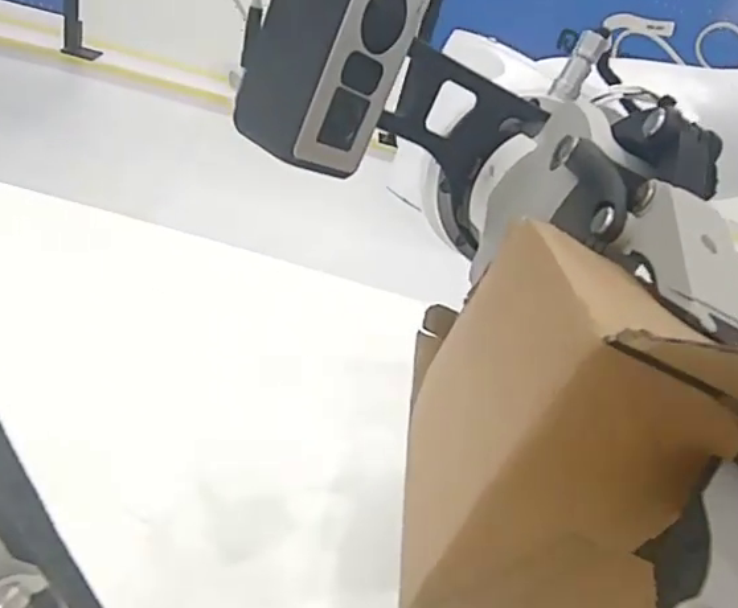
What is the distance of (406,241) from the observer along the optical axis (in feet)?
7.597

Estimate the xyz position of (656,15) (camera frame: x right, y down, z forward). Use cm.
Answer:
(117.6, -117.2, 279.3)

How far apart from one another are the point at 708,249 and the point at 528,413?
0.246ft

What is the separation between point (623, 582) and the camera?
0.126m

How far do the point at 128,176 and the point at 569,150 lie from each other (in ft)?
6.927

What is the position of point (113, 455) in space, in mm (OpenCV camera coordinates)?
(-157, 91, 377)

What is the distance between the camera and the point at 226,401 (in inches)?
17.72

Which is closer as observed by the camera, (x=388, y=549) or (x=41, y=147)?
(x=388, y=549)

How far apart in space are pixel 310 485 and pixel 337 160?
0.834ft

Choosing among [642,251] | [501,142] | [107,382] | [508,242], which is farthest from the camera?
[107,382]

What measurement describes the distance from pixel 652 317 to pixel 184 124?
2713 mm

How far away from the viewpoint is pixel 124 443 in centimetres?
38.8

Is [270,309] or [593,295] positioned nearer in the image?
[593,295]

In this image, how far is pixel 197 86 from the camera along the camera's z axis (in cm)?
303.2

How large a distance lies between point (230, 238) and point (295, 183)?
579 mm

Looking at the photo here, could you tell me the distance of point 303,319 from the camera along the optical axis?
57.1cm

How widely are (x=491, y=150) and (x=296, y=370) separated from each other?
11.07 inches

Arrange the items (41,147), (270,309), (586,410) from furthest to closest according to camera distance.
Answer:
(41,147) → (270,309) → (586,410)

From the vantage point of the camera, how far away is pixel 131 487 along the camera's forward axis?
362 mm

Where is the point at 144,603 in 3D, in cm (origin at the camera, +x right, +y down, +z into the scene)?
(-11.5, 15.1, 30.0)

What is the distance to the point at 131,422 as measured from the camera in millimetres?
406

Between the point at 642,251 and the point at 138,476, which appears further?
the point at 138,476

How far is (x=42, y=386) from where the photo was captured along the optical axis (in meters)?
0.407
